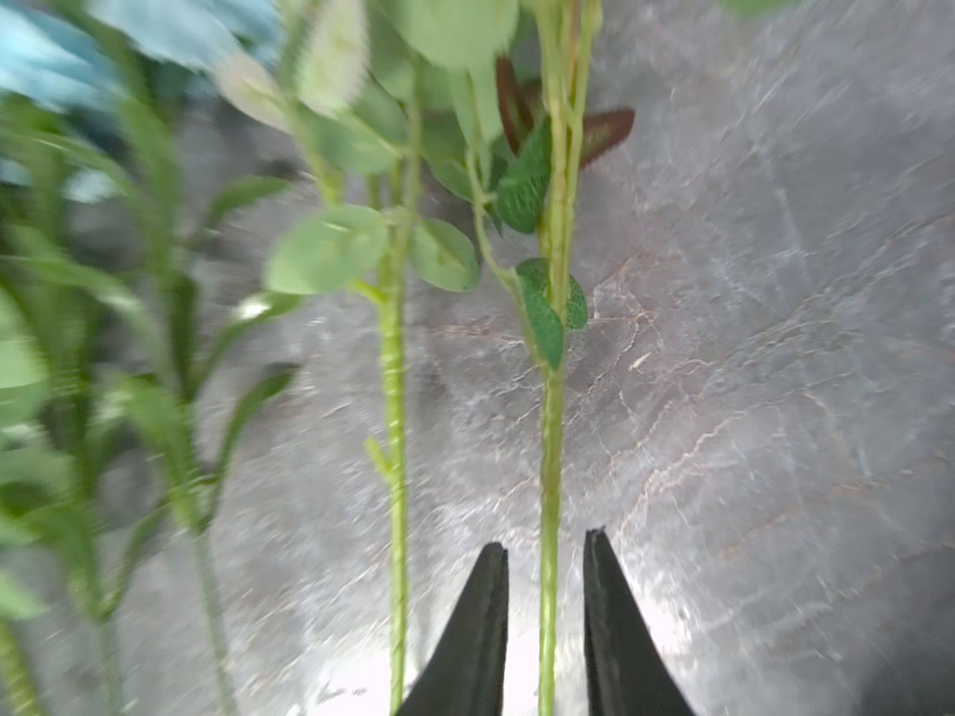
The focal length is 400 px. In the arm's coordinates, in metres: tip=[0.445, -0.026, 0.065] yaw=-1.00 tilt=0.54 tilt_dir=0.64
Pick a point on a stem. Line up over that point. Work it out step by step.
Stem: at (215, 620)
Going straight down, the gripper lands at: (545, 514)
Error right in the image ≈ -0.125 m
Error up in the image ≈ -0.042 m
Image right, in the arm's axes = (cos(yaw), sin(yaw)) = (cos(-1.00), sin(-1.00)) = (0.540, -0.841)
Image up, in the arm's axes = (-sin(yaw), cos(yaw)) = (0.841, 0.540)
Move = error right × image right + error up × image up = -0.125 × (0.540, -0.841) + (-0.042) × (0.841, 0.540) = (-0.103, 0.082) m
Goal = tip + move = (0.445, -0.026) + (-0.103, 0.082) = (0.342, 0.056) m
Distance to move = √((-0.103)² + 0.082²) = 0.132 m
Lined up before moving (within 0.02 m)? 0.132 ≥ 0.02, so no
